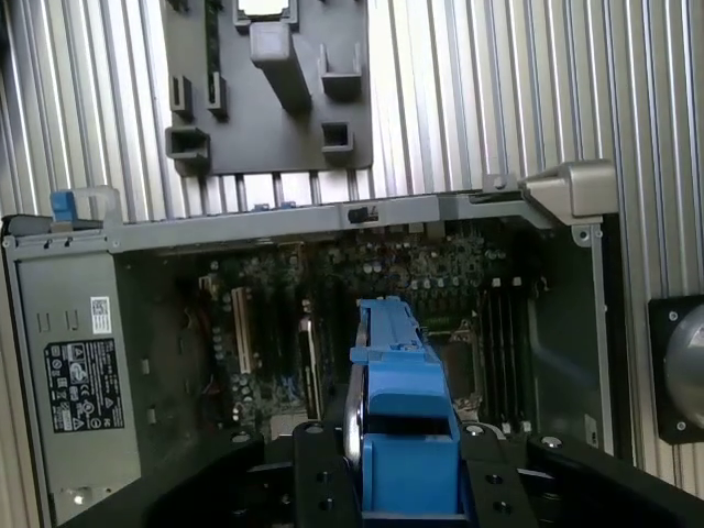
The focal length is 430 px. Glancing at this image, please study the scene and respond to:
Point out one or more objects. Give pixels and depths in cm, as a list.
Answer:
- motherboard (276, 331): 44.2 cm
- fixture plate (276, 132): 44.1 cm

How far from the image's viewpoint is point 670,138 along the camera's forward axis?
1.461 ft

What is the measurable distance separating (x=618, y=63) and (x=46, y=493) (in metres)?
0.633

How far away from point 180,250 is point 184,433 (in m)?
0.165

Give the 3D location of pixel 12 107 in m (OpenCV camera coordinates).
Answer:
(-0.360, -0.168, 0.449)

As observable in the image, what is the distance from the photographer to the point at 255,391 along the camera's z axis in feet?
1.469

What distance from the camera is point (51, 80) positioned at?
1.468 ft

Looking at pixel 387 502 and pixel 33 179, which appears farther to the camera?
pixel 33 179

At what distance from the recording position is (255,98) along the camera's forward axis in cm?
43.9

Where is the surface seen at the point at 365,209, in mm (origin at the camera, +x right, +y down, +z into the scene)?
(8, -38, 285)

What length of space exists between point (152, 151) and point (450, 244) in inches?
12.79

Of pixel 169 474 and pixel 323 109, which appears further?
pixel 323 109

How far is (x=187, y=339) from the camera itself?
399 millimetres

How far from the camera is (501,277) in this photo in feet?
1.417

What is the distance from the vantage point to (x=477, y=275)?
435 millimetres

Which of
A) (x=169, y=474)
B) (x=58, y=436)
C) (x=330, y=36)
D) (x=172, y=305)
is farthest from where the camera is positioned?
(x=330, y=36)

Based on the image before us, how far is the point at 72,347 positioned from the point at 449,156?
372 millimetres

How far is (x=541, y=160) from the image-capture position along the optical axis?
0.446m
